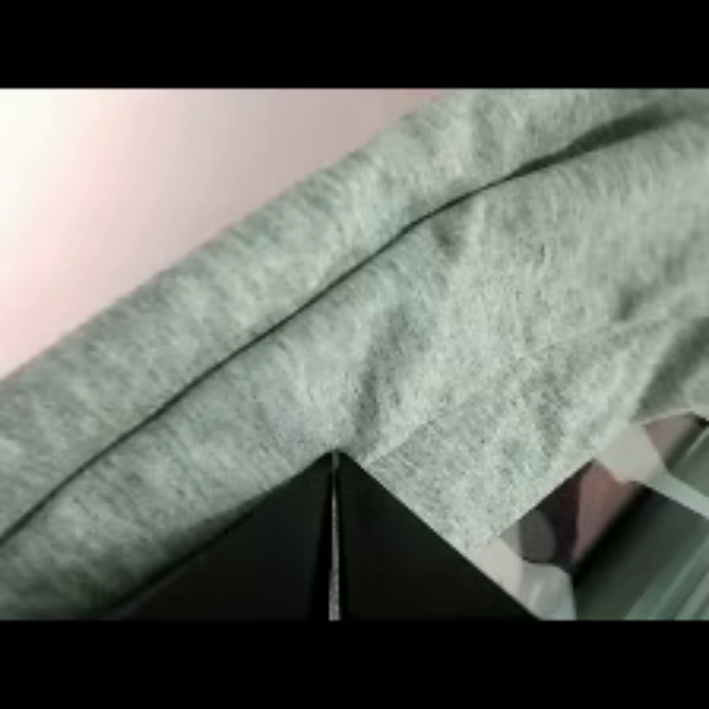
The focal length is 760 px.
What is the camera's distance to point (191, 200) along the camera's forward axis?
0.369 ft

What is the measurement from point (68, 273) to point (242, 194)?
0.029 metres

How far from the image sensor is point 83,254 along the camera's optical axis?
0.346 ft

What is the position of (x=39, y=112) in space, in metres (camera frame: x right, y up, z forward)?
(-0.036, 0.032, 0.094)

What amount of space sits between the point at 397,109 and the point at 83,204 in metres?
0.055

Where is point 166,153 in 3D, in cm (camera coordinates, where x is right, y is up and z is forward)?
(-2.3, 3.0, 10.7)

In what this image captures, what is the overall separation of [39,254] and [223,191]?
0.029 m

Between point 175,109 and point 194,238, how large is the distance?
1.9 cm

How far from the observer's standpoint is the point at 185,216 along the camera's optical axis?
0.113 meters

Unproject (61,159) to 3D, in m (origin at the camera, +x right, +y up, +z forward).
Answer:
(-0.035, 0.027, 0.098)

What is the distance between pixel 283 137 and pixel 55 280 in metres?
0.041

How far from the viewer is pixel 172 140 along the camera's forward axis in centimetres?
10.7

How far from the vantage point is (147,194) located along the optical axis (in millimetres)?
108

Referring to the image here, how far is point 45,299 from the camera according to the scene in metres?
0.104

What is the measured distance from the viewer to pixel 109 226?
0.348 feet

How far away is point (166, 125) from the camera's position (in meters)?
0.106

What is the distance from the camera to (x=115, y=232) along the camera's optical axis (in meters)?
0.107
